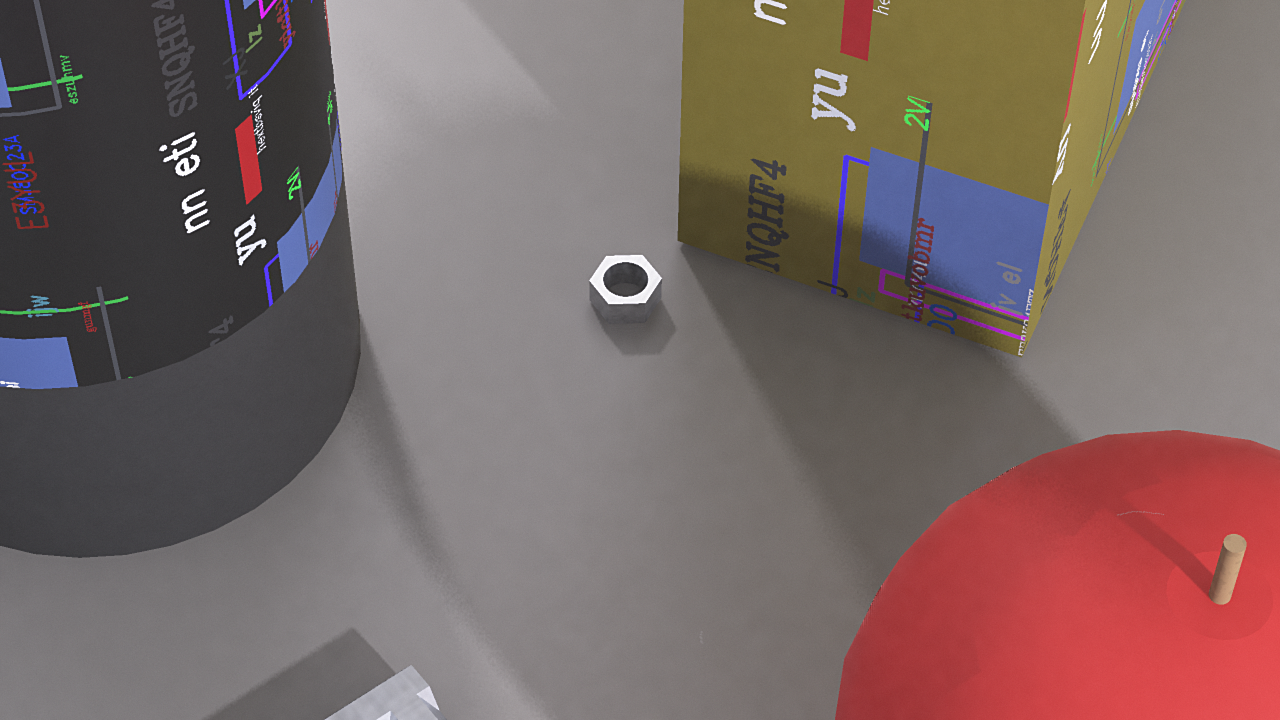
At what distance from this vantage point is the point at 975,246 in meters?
0.428

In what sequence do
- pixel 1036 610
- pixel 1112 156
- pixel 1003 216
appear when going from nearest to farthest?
pixel 1036 610 < pixel 1003 216 < pixel 1112 156

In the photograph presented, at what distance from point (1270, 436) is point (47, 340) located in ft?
0.592

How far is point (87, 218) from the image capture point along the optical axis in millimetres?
363

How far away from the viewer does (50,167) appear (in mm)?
355

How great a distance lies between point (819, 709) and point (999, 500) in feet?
0.225

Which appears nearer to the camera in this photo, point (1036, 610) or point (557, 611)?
point (1036, 610)

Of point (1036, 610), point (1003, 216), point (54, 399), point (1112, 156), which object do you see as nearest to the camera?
point (1036, 610)

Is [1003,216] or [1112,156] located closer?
[1003,216]

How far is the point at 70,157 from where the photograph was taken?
354 millimetres

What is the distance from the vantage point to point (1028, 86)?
399mm

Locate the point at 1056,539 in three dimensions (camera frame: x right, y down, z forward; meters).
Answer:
(0.048, 0.021, 0.334)

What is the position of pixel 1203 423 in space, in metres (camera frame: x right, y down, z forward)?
(0.084, 0.010, 0.436)

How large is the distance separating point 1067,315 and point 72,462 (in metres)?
0.153

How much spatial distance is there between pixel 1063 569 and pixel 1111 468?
0.061 ft

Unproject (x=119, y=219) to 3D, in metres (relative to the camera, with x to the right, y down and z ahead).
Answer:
(-0.065, -0.018, 0.366)

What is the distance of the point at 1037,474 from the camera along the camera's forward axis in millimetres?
349

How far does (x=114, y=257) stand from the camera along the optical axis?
0.370 meters

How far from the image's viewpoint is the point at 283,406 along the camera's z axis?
415 millimetres

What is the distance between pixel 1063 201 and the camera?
428 millimetres

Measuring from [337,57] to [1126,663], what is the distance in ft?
0.683

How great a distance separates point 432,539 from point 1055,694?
12.6 cm
